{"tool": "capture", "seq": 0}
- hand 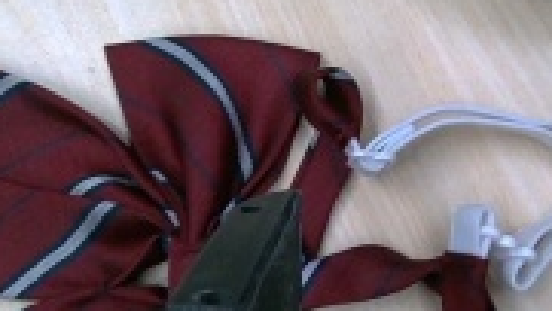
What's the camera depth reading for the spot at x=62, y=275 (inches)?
7.5 inches

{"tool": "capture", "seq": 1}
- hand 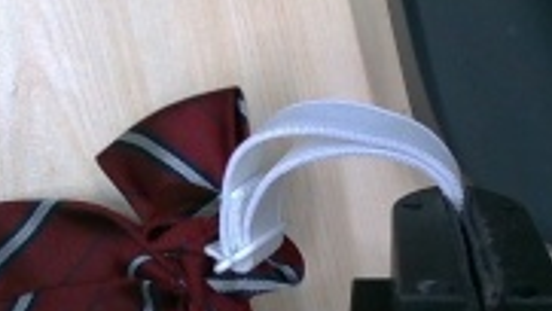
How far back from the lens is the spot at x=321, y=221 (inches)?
9.3 inches

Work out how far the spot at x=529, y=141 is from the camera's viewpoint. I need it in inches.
9.2 inches

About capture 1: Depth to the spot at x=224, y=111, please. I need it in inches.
8.9 inches

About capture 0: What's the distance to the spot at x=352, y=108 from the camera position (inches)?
7.0 inches

